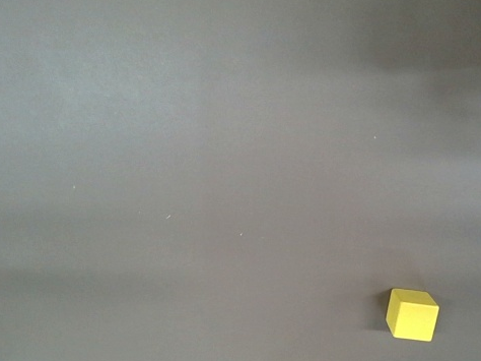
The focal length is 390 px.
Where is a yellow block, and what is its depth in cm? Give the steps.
Position in the image: (411, 317)
Opposite edges: (388, 311), (436, 317)
Span in pixels = sqrt((436 - 388)^2 + (317 - 311)^2) = 48 px
Actual span ≈ 6.0 cm
Depth = focal length * actual span / span in pixels = 390 * 6.0 / 48 = 48.8 cm
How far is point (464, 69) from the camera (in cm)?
45.9
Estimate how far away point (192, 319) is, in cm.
55.9
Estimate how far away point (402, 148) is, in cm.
48.5
